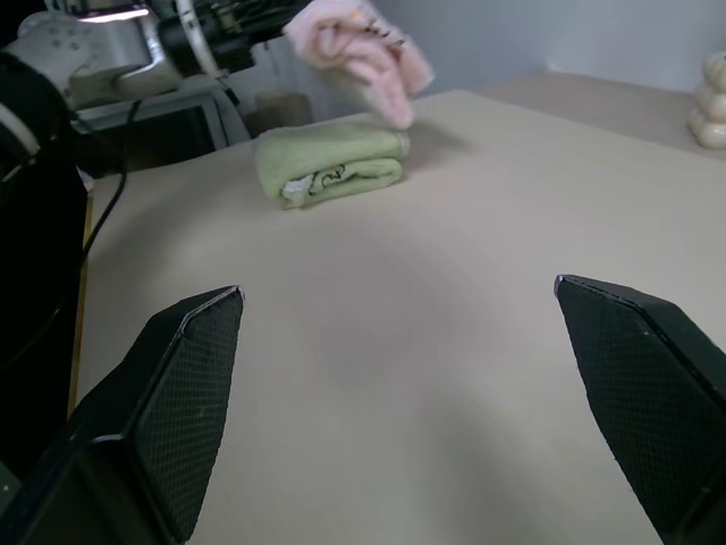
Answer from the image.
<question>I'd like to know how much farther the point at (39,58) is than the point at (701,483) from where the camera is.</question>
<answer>Roughly 27.2 centimetres farther from the camera.</answer>
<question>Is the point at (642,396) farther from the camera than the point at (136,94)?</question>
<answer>No.</answer>
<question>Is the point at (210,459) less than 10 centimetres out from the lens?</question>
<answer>Yes.</answer>
